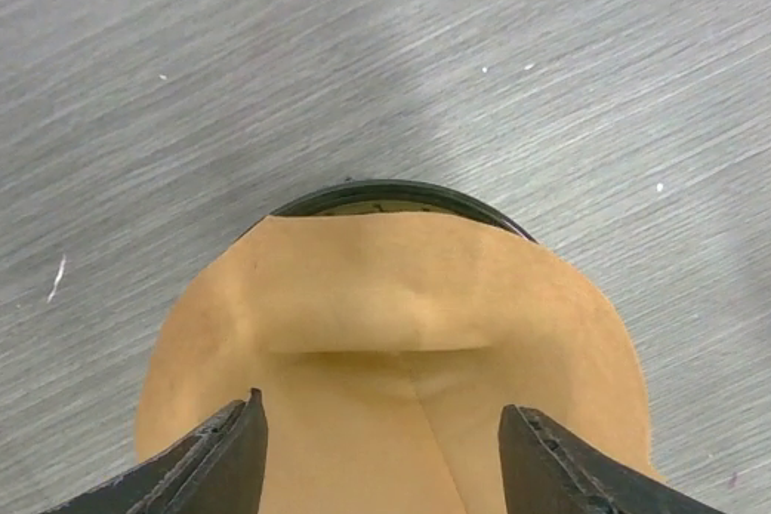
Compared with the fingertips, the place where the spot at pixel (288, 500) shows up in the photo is lower.
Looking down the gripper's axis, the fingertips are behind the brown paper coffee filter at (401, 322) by 1.1 in.
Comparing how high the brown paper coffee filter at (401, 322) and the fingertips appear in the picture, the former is higher.
